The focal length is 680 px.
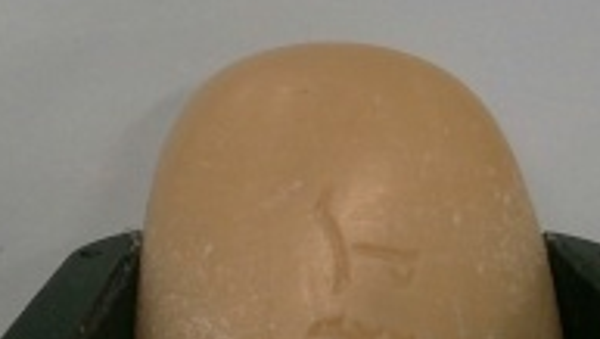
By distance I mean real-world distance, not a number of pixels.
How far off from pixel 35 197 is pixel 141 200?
0.060 ft

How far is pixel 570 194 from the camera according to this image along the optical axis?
0.402 feet

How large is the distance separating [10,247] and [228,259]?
0.167 feet

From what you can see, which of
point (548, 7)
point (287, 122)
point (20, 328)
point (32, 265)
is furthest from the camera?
point (548, 7)

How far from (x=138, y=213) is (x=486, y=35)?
76 mm

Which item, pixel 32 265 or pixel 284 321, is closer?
pixel 284 321

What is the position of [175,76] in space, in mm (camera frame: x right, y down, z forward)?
(-24, -17, 129)

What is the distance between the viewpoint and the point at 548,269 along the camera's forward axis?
90 mm

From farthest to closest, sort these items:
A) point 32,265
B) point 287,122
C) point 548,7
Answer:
1. point 548,7
2. point 32,265
3. point 287,122

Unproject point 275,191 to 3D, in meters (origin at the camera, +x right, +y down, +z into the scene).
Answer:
(-0.003, 0.003, 0.083)

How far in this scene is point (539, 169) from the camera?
0.125 meters

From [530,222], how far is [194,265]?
0.045m

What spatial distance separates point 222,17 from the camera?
0.136 metres

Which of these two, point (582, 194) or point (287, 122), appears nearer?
point (287, 122)

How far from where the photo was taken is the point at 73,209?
0.114m

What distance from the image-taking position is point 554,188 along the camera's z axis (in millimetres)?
123

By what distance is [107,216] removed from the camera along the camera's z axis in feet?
0.374

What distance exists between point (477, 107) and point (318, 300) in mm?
41

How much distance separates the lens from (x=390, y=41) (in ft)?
0.445

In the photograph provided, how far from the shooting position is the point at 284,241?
7.9cm

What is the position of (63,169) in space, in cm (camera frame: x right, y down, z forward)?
(-4.2, 0.0, 11.8)

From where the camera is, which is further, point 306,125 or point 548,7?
point 548,7
